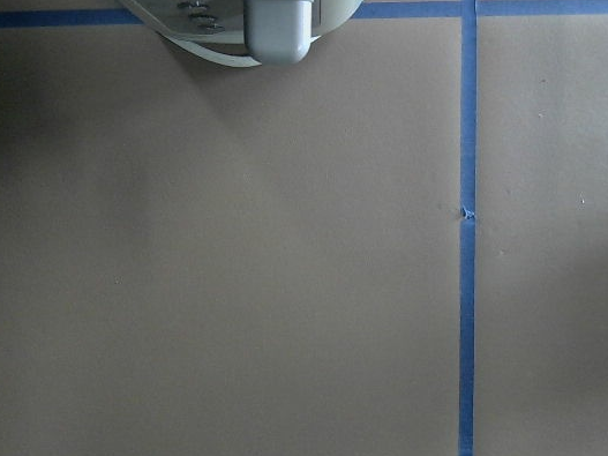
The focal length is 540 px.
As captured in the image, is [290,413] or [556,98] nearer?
[556,98]

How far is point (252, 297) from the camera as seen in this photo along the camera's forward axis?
0.37m

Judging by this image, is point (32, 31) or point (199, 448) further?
point (199, 448)

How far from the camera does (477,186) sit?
354 mm

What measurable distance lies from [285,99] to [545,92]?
170mm

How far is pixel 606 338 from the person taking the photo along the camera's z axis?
1.199 ft

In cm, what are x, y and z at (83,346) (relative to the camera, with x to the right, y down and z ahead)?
(-15.1, 8.1, 37.5)

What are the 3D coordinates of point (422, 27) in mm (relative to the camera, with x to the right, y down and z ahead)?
(77, -130, 342)

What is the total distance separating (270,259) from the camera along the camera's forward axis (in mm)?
364

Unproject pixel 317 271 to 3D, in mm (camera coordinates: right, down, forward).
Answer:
(9, 30, 365)

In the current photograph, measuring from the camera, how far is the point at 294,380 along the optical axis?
1.229 ft

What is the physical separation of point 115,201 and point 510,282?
27.1 cm

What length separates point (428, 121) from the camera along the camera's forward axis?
35.0 centimetres

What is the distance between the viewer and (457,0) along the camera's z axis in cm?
33.9

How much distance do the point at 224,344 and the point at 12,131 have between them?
0.656 ft

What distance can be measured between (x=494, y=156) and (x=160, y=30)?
223 mm

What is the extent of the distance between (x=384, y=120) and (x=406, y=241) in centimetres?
8.2

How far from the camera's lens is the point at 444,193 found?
0.35m

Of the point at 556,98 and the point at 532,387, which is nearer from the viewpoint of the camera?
the point at 556,98

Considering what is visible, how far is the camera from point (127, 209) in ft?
1.19

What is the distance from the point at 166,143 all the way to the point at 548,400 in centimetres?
31.4
